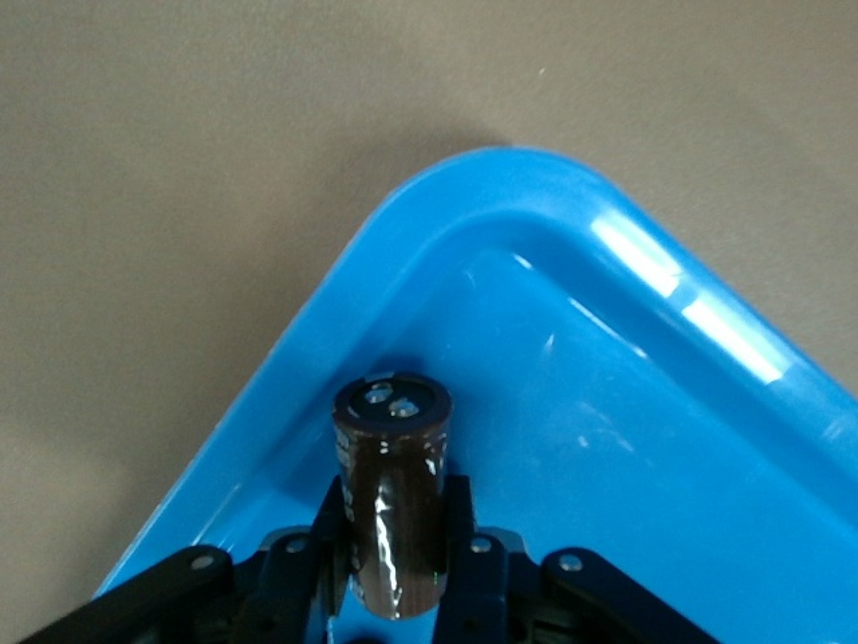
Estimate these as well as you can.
What would you say the width of the electrolytic capacitor seen at (392, 498) is? Reply in plain English.

That'd be about 2.4 cm.

What is the length of the electrolytic capacitor seen at (392, 498) at its widest or tallest, whichever is longer? Reply in plain English.

Around 6.3 cm long.

